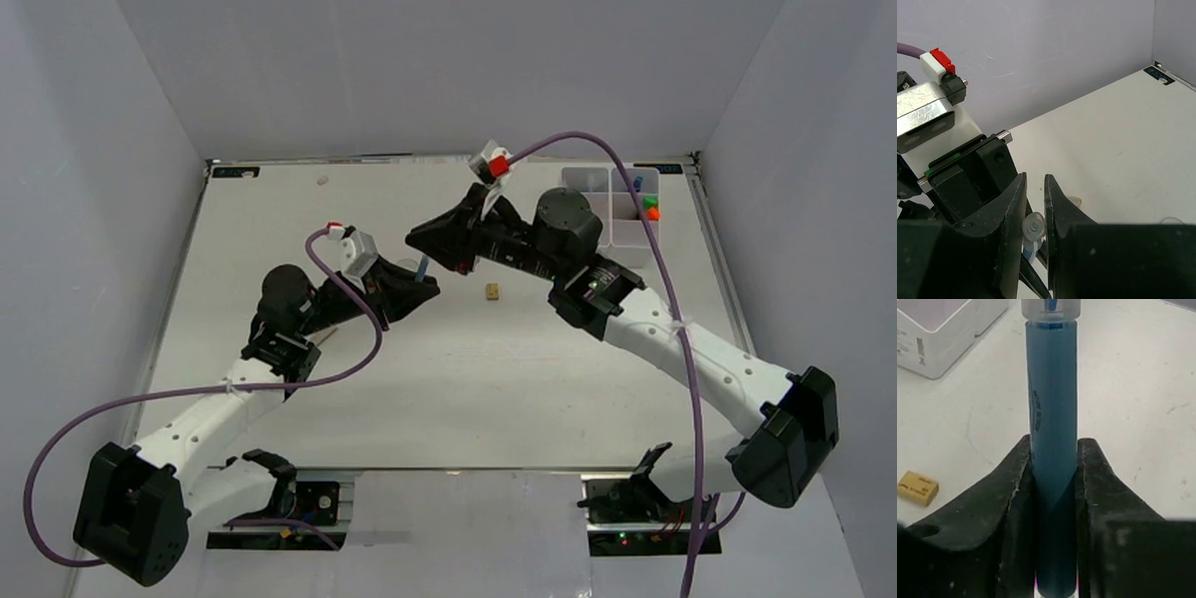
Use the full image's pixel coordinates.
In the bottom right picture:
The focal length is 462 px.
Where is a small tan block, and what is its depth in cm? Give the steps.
Pixel: (916, 486)
Endpoints: (898, 481), (934, 496)
Span in the image = √((934 - 898)² + (496 - 481)²) = 39 px
Actual span ≈ 3.7 cm
Depth = focal length · actual span / span in the image = 462 · 3.7 / 39 = 43.8 cm
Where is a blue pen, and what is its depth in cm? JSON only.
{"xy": [1053, 428], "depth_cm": 10.5}
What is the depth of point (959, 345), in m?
0.56
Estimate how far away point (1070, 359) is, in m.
0.10
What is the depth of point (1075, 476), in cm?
11.1
